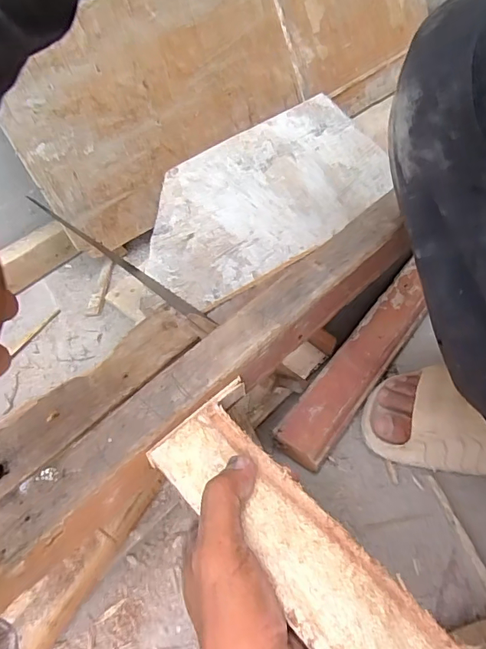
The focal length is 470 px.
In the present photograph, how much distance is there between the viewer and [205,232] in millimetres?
711

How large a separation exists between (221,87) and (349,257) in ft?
1.637

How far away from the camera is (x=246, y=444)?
0.311 metres

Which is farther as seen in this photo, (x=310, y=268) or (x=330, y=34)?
(x=330, y=34)

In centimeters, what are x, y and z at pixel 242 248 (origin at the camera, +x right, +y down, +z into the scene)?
(-0.1, -11.4, 70.5)

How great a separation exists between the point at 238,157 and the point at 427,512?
0.579 meters

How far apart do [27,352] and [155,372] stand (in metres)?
0.271

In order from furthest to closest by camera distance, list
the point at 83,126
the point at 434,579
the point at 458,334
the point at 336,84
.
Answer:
the point at 336,84 → the point at 83,126 → the point at 434,579 → the point at 458,334

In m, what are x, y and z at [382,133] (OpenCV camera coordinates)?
(0.275, -0.377, 0.921)

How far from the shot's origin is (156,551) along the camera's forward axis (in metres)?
0.509

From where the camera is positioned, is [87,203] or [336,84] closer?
[87,203]

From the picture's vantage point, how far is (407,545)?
0.497 m

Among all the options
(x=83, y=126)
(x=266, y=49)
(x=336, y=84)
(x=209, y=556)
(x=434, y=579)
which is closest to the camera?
(x=209, y=556)

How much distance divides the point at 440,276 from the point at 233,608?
0.272 metres

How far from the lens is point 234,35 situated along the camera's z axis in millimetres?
747

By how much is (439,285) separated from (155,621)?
418mm

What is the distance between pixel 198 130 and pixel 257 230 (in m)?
0.197

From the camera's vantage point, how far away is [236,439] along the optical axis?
0.315 m

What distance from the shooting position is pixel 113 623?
18.36 inches

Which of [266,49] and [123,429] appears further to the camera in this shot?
[266,49]

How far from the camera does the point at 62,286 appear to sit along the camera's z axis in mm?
757

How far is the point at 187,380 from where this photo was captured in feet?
1.131

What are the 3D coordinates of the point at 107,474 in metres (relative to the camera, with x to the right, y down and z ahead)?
(-0.089, 0.099, 0.306)
